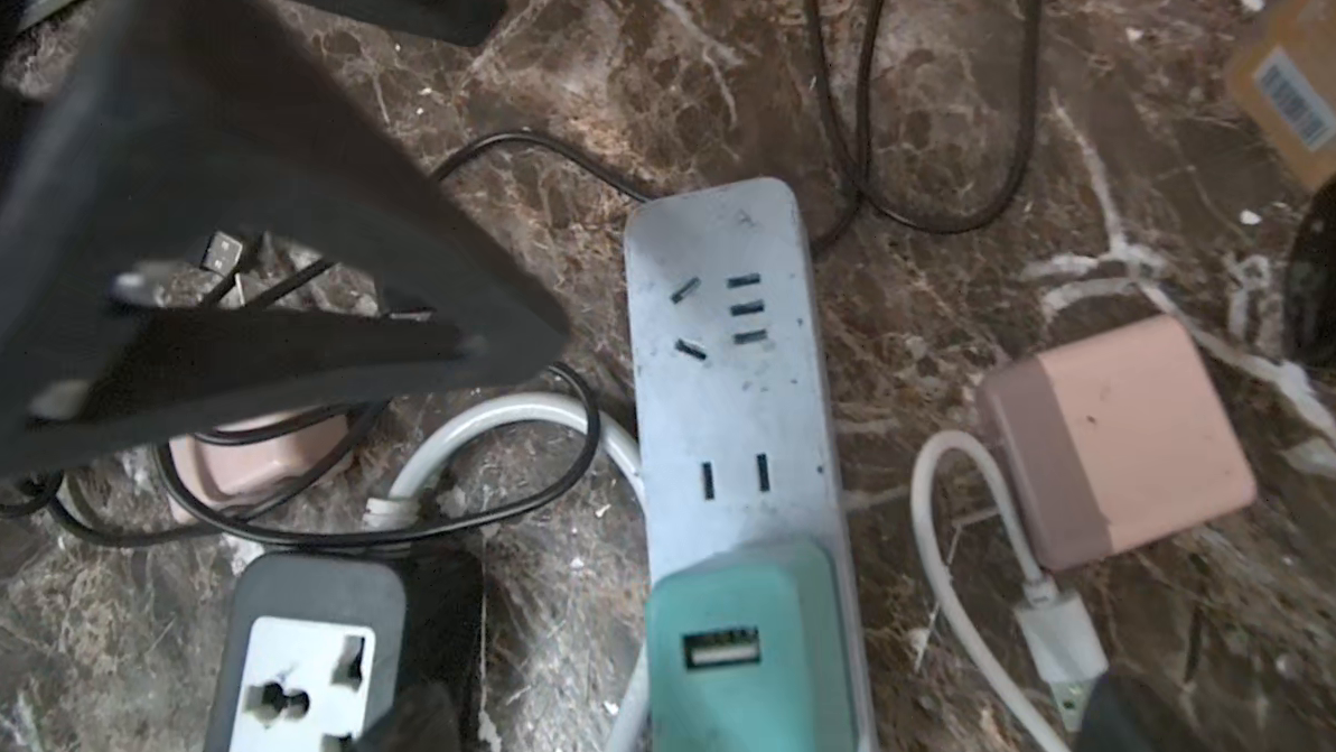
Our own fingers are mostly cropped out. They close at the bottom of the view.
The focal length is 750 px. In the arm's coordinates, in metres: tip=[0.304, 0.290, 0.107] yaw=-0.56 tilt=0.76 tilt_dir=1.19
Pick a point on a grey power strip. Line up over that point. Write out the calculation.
Grey power strip: pixel (721, 272)
Going straight down, the gripper lands at: (798, 691)
Offset right in the image ≈ -0.024 m
Offset up in the image ≈ 0.077 m
Image right, in the arm's axes = (cos(yaw), sin(yaw)) = (cos(-0.56), sin(-0.56)) = (0.847, -0.531)
Image up, in the arm's axes = (-sin(yaw), cos(yaw)) = (0.531, 0.847)
Move = offset right * image right + offset up * image up = -0.024 * (0.847, -0.531) + 0.077 * (0.531, 0.847) = (0.021, 0.078) m
Target = tip + move = (0.304, 0.290) + (0.021, 0.078) = (0.325, 0.368) m
Distance to move = sqrt(0.021^2 + 0.078^2) = 0.081 m
Lined up before the move (within 0.02 m)? 0.081 >= 0.02, so no
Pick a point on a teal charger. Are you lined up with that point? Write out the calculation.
Teal charger: pixel (750, 683)
Going straight down, the gripper lands at: (798, 691)
Offset right in the image ≈ -0.007 m
Offset up in the image ≈ 0.002 m
Image right, in the arm's axes = (cos(yaw), sin(yaw)) = (cos(-0.56), sin(-0.56)) = (0.847, -0.531)
Image up, in the arm's axes = (-sin(yaw), cos(yaw)) = (0.531, 0.847)
Move = offset right * image right + offset up * image up = -0.007 * (0.847, -0.531) + 0.002 * (0.531, 0.847) = (-0.005, 0.005) m
Target = tip + move = (0.304, 0.290) + (-0.005, 0.005) = (0.299, 0.295) m
Distance to move = sqrt((-0.005)^2 + 0.005^2) = 0.007 m
Lined up (within 0.02 m)? 0.007 < 0.02, so yes
